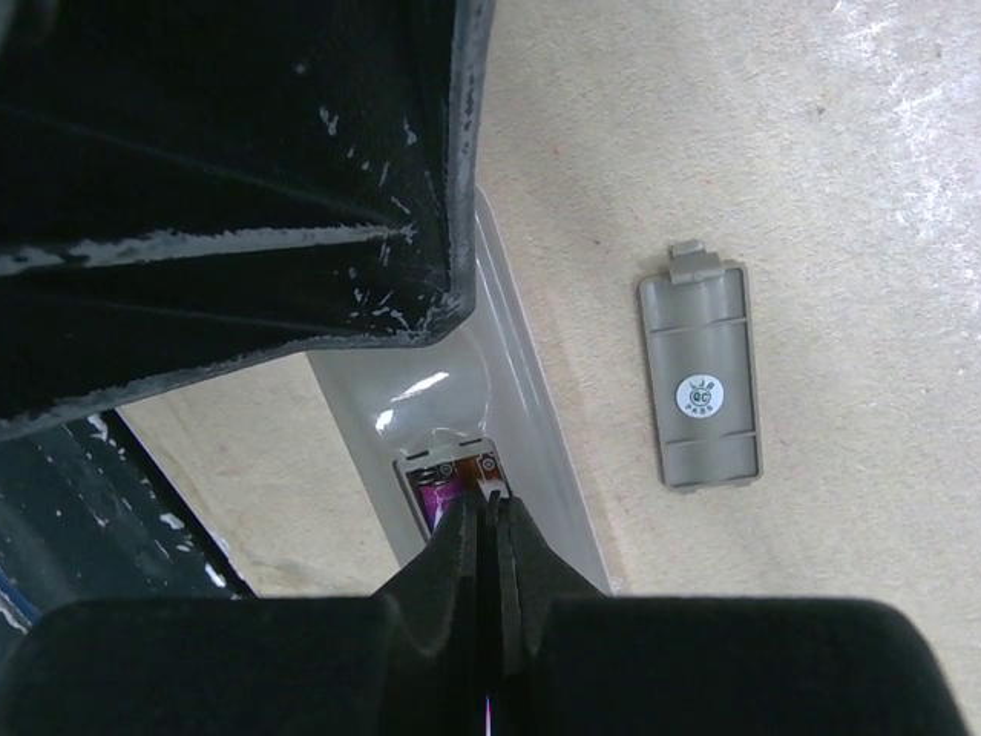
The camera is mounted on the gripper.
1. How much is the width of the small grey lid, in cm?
2.4 centimeters
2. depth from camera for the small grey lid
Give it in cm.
14.9 centimeters
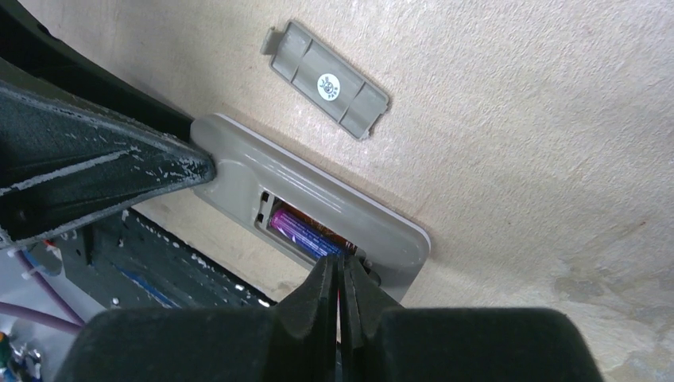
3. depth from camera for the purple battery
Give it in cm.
16.2 centimeters
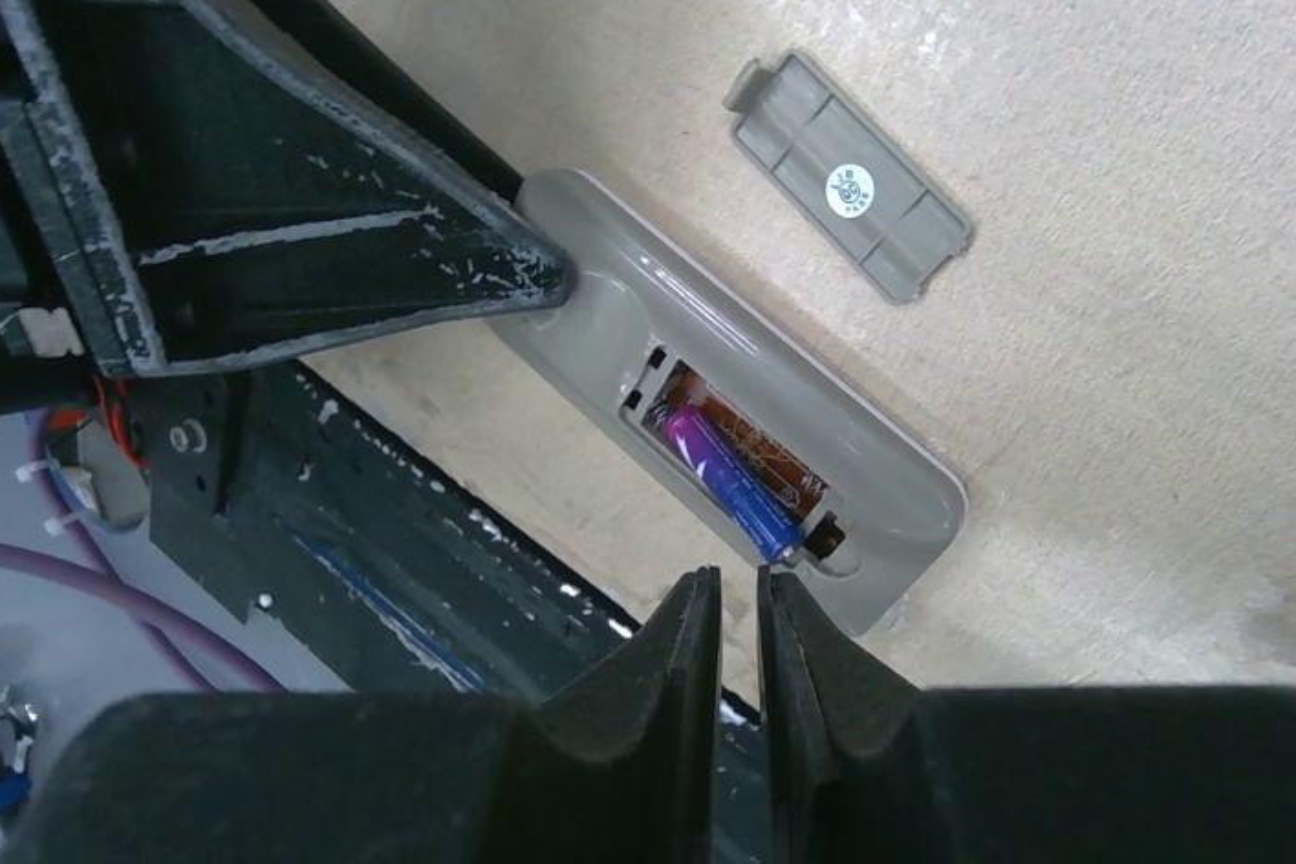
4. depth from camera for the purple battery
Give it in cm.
18.7 centimeters
